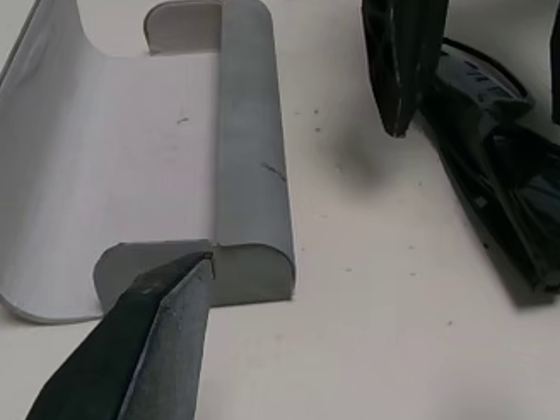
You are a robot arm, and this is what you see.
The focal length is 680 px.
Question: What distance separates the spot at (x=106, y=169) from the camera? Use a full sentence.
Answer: In this image, the depth of the spot at (x=106, y=169) is roughly 10.1 in.

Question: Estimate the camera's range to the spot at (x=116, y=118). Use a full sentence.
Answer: In camera coordinates, the spot at (x=116, y=118) has a depth of 11.0 in.

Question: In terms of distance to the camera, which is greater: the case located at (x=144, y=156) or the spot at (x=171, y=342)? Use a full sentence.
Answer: Of the case located at (x=144, y=156) and the spot at (x=171, y=342), the one sitting further away is the case located at (x=144, y=156).

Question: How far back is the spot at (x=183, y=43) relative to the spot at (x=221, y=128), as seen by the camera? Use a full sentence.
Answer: Compared with the spot at (x=221, y=128), the spot at (x=183, y=43) is farther from the lens by 3.3 in.

